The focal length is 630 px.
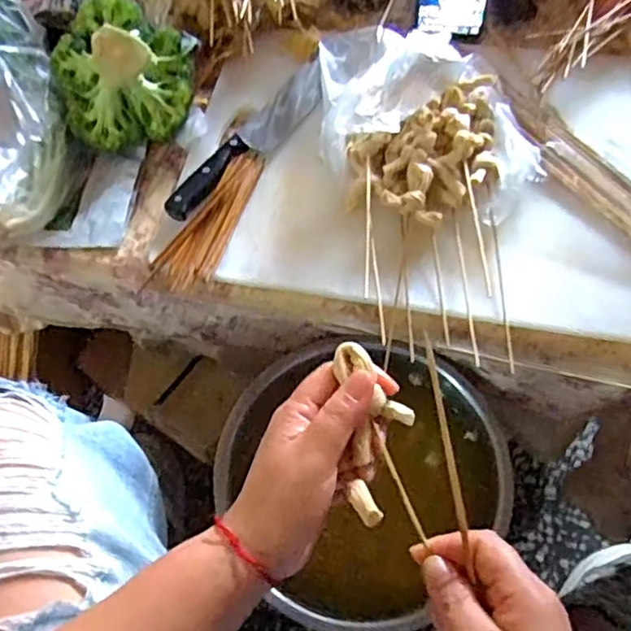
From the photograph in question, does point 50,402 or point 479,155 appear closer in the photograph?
point 50,402

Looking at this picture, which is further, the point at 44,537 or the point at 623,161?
the point at 623,161

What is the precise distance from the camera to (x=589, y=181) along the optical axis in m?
0.56

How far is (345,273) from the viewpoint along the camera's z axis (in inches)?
21.43

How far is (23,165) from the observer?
0.57 metres

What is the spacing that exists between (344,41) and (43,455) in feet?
1.47

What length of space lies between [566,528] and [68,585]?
0.67 meters

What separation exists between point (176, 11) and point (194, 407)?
19.04 inches

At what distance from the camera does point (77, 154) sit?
604mm

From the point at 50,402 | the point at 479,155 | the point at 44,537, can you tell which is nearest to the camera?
the point at 44,537

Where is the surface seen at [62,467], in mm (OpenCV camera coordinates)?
(-181, 108, 453)

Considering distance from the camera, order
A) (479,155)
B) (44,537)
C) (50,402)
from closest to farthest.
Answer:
1. (44,537)
2. (50,402)
3. (479,155)

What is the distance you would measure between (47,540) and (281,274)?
0.27 m

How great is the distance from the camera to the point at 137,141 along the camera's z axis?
2.021 ft

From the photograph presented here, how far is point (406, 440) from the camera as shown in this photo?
25.46 inches

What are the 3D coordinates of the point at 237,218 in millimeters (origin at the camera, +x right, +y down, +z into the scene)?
(-72, -89, 579)

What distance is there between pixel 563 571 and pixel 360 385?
0.64 m

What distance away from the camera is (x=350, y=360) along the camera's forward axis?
13.76 inches

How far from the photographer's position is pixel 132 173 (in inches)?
24.27

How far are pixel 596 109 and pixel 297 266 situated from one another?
13.18 inches

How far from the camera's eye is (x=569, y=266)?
21.43 inches

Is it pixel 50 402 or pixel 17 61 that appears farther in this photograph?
pixel 17 61

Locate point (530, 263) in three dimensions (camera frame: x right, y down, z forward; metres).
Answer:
(0.185, -0.045, 0.546)
